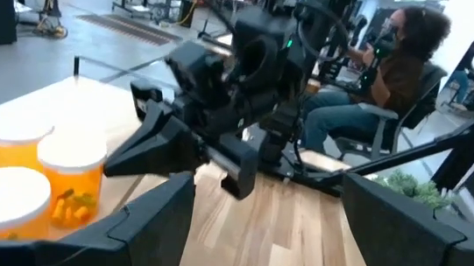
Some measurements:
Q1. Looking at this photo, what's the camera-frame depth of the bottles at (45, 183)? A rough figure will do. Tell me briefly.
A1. Depth: 0.18 m.

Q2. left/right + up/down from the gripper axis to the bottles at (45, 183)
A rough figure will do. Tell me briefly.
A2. Move 0.14 m to the left and 0.03 m down.

